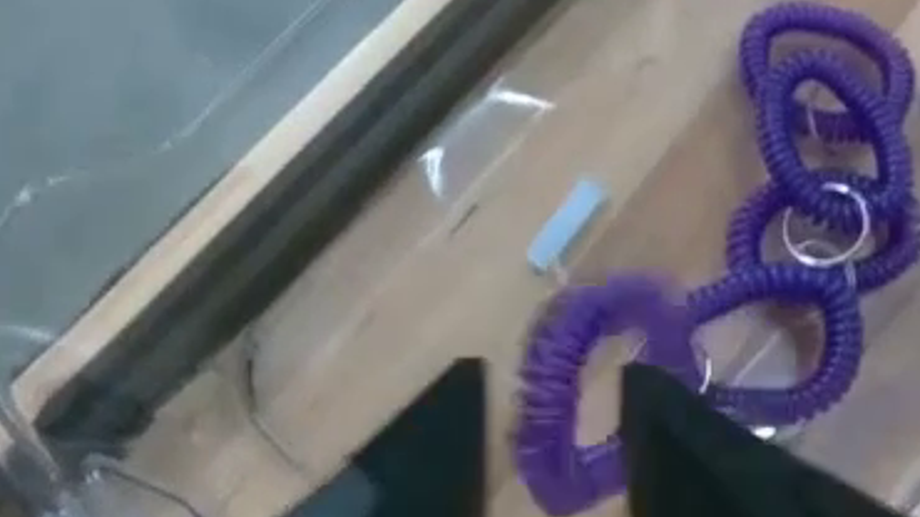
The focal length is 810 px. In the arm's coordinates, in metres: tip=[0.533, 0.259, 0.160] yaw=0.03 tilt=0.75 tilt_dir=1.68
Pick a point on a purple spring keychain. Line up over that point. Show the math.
Purple spring keychain: at (861, 205)
Going straight down, the gripper lands at: (566, 512)
Offset right in the image ≈ 0.090 m
Offset up in the image ≈ 0.083 m
Image right, in the arm's axes = (cos(yaw), sin(yaw)) = (cos(0.03), sin(0.03)) = (1.000, 0.030)
Image up, in the arm's axes = (-sin(yaw), cos(yaw)) = (-0.030, 1.000)
Move = offset right · image right + offset up · image up = 0.090 · (1.000, 0.030) + 0.083 · (-0.030, 1.000) = (0.088, 0.086) m
Goal = tip + move = (0.533, 0.259) + (0.088, 0.086) = (0.621, 0.345) m
Length of the move = √(0.088² + 0.086²) = 0.123 m
Lined up already (within 0.02 m)? 0.123 ≥ 0.02, so no
